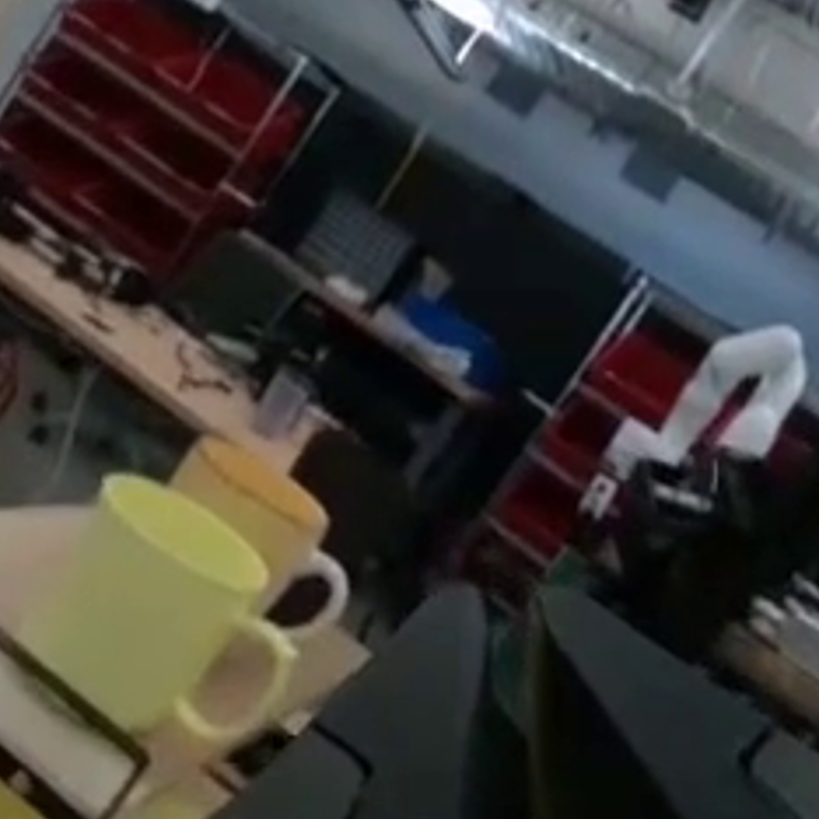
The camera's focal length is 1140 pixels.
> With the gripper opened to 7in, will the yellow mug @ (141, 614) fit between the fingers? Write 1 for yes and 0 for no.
1
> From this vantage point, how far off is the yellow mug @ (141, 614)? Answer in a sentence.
The yellow mug @ (141, 614) appears at a camera distance of 18.9in.
